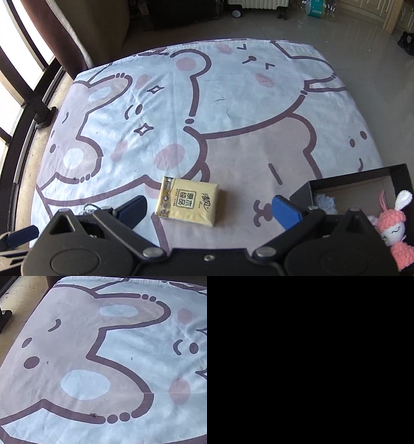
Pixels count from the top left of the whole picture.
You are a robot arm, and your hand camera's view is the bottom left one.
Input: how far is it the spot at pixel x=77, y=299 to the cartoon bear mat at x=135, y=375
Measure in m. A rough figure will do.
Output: 0.22 m
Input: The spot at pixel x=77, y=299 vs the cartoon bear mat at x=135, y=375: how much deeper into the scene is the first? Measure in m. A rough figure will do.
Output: 0.14 m
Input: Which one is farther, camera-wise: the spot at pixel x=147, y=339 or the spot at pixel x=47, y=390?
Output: the spot at pixel x=147, y=339
